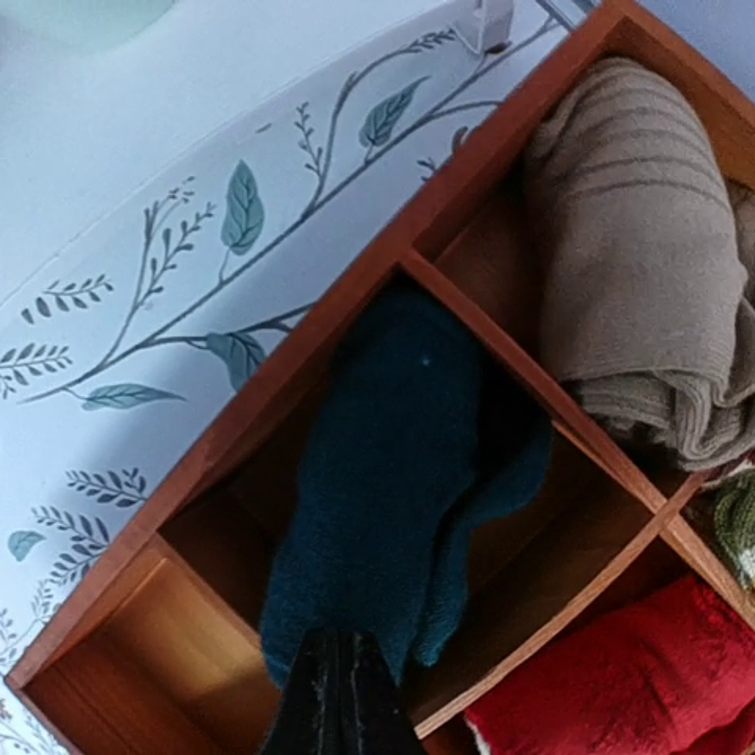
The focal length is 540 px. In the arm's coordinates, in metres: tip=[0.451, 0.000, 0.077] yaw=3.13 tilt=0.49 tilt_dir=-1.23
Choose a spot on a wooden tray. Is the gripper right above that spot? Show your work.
Wooden tray: at (147, 664)
Where the gripper would land: (378, 547)
Gap right in the picture ≈ -0.085 m
Gap up in the picture ≈ -0.052 m
Picture right, in the arm's axes = (cos(yaw), sin(yaw)) = (cos(3.13), sin(3.13)) = (-1.000, 0.012)
Picture up, in the arm's axes = (-sin(yaw), cos(yaw)) = (-0.012, -1.000)
Move = gap right * picture right + gap up * picture up = -0.085 * (-1.000, 0.012) + (-0.052) * (-0.012, -1.000) = (0.086, 0.051) m
Target = tip + move = (0.451, 0.000) + (0.086, 0.051) = (0.537, 0.051) m
Distance to move = sqrt(0.086^2 + 0.051^2) = 0.100 m
Lined up (within 0.02 m)? 0.100 >= 0.02, so no
